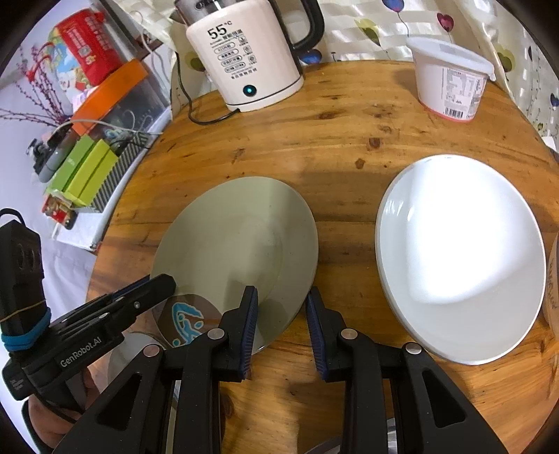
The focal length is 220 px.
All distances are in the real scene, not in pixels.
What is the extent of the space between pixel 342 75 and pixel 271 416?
0.452m

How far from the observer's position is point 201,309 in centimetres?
14.2

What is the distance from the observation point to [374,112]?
0.211 metres

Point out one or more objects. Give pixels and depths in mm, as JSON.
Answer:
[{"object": "white plate", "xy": [461, 251], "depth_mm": 89}, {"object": "grey plate", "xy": [237, 244], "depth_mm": 160}, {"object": "kettle", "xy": [244, 59], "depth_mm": 216}, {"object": "round table", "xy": [349, 147], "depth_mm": 196}]

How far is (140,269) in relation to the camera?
8.67 inches

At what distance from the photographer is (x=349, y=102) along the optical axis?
9.18 inches

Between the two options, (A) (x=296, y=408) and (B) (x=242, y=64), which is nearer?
(A) (x=296, y=408)

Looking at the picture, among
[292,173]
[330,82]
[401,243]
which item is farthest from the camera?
[330,82]

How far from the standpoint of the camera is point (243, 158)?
240 millimetres

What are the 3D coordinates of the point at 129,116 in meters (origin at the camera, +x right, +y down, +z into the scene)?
(-0.410, -0.333, 0.415)

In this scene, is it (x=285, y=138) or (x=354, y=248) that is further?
(x=285, y=138)

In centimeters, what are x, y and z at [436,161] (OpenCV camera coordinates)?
(8.7, -4.2, 9.1)

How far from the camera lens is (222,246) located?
0.165 metres

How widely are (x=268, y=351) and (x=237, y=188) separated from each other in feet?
0.426

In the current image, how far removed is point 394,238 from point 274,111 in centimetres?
26.6

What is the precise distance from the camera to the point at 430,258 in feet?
0.288

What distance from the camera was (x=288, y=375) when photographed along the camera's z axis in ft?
0.412

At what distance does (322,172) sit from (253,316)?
0.477ft
